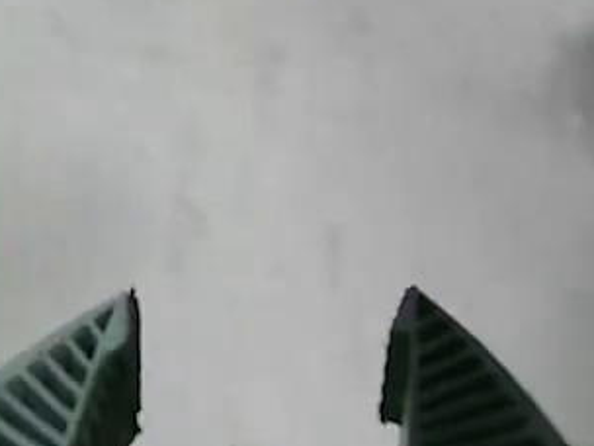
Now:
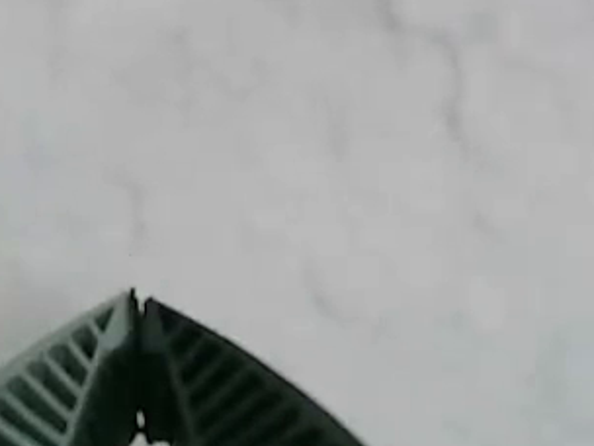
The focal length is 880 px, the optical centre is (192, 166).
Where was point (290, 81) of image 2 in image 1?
[451, 159]
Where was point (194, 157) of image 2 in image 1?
[367, 214]
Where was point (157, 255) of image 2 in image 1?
[334, 290]
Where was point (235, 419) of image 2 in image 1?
on the gripper
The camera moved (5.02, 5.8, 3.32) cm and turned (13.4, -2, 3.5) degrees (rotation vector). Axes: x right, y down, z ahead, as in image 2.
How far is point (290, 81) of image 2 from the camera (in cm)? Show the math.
Same point in image 1: (451, 159)
Lens distortion: small
Corrected for the turn = (451, 159) rotated by (-13.4, 2, -3.5) degrees = (497, 352)
Parallax in y = 352 - 81 = 271 px
Pixels from centre = 352 - 166 = 186 px
Depth = (focal length * move down - pixels from centre * move ahead) / parallax = (880 * 5.8 - 186 * 3.32) / 271 = (5104 - 617.52) / 271 = 4486.48 / 271 = 16.6 cm
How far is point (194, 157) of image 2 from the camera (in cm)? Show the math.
Same point in image 1: (367, 214)
Lens distortion: small
Corrected for the turn = (367, 214) rotated by (-13.4, 2, -3.5) degrees = (416, 416)
Parallax in y = 416 - 157 = 259 px
Pixels from centre = 416 - 166 = 250 px
Depth = (focal length * move down - pixels from centre * move ahead) / parallax = (880 * 5.8 - 250 * 3.32) / 259 = (5104 - 830) / 259 = 4274 / 259 = 16.5 cm
